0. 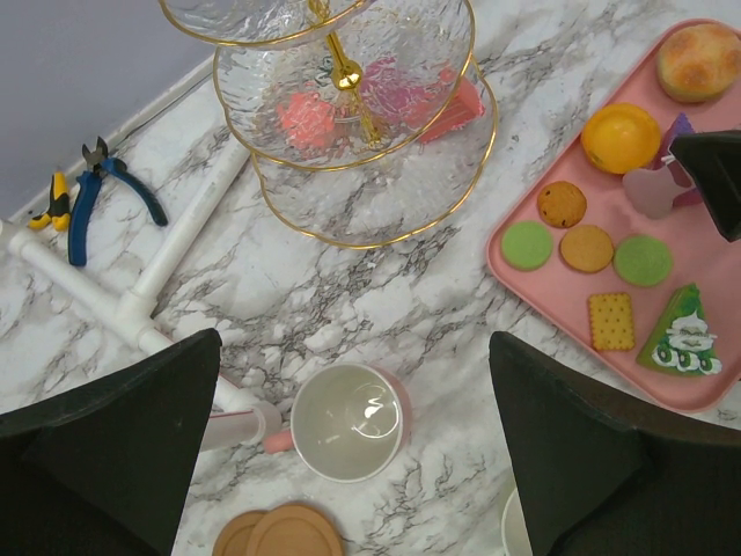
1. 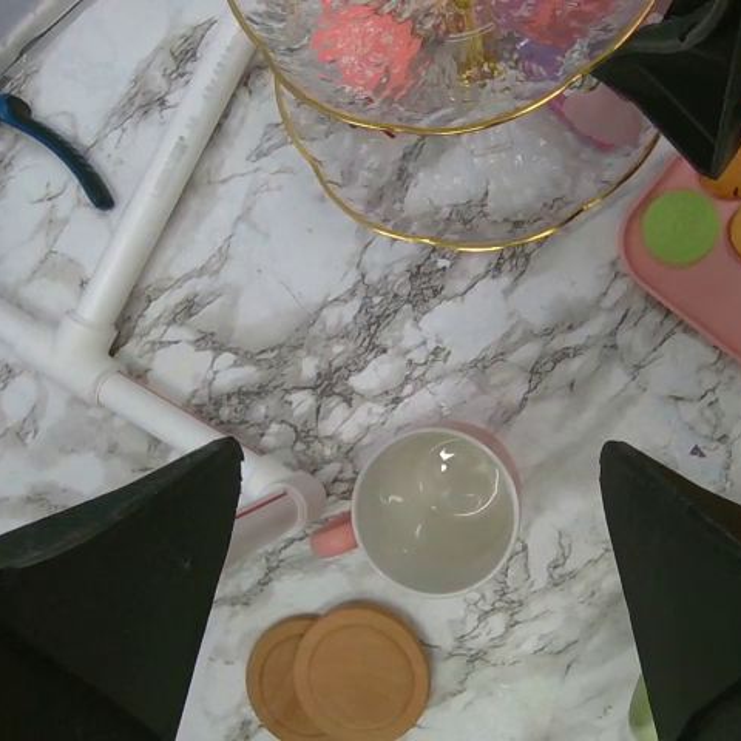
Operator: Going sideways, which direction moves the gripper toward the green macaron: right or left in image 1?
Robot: right
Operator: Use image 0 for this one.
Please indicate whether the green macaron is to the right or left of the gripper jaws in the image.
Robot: right
